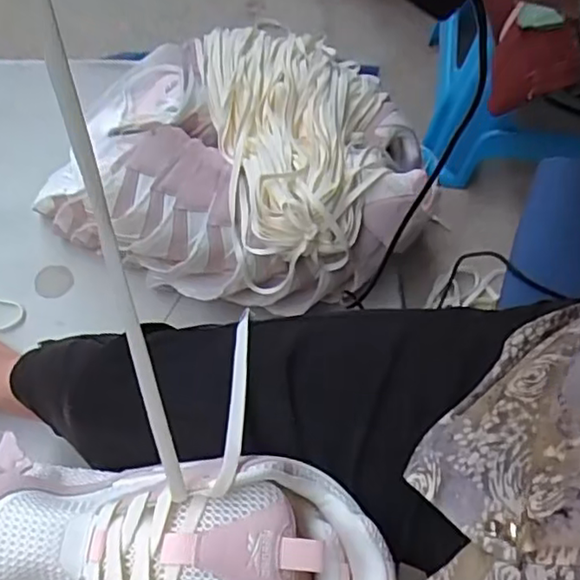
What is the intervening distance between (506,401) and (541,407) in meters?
0.019

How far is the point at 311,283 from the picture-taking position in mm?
751

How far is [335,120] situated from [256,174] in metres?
0.115

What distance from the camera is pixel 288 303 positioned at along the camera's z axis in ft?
2.492

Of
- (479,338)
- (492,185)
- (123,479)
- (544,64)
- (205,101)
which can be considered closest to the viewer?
(123,479)

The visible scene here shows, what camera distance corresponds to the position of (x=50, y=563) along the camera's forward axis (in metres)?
0.323

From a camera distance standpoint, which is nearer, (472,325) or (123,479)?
(123,479)

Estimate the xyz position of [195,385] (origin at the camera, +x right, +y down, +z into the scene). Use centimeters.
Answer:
(-6.0, 6.1, 40.1)

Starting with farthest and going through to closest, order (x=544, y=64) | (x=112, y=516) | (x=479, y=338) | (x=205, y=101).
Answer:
(x=205, y=101) > (x=544, y=64) > (x=479, y=338) > (x=112, y=516)

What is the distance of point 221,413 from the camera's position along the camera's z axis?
15.29 inches

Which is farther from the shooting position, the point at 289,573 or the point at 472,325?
the point at 472,325

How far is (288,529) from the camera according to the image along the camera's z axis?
32.9 cm

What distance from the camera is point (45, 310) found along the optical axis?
811 mm

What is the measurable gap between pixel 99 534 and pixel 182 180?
45.3cm

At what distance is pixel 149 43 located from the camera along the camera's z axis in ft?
4.173

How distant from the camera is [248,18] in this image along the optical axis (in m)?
1.095

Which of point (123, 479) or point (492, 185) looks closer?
point (123, 479)

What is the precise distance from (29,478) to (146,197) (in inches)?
16.14

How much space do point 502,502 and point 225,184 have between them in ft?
1.654

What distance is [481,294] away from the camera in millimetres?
834

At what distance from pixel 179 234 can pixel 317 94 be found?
23.2cm

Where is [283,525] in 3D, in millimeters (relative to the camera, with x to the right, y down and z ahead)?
(-4, 124, 328)

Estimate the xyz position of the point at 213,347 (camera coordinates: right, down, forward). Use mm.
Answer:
(-52, 39, 427)
